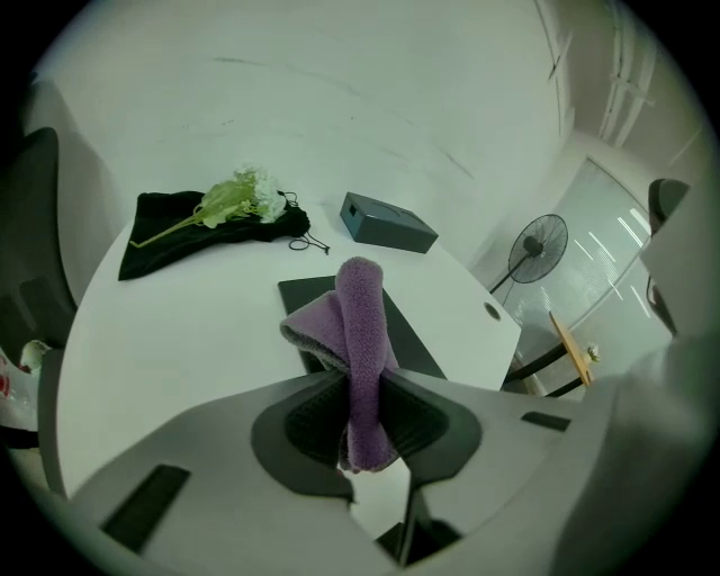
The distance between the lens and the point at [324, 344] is 11.0 centimeters.
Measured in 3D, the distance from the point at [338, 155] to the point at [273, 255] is 32.8 centimeters.
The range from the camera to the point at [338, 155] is 37.6 centimeters.
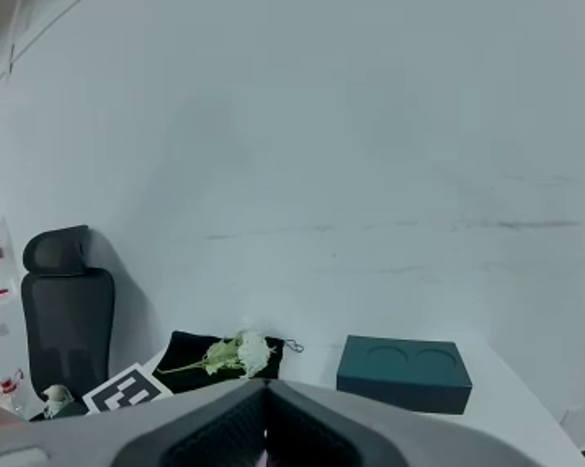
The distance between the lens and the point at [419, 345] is 47.0 centimeters.
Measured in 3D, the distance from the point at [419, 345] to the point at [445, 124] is 48.7 centimeters.
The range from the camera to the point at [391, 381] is 37.2 centimeters.
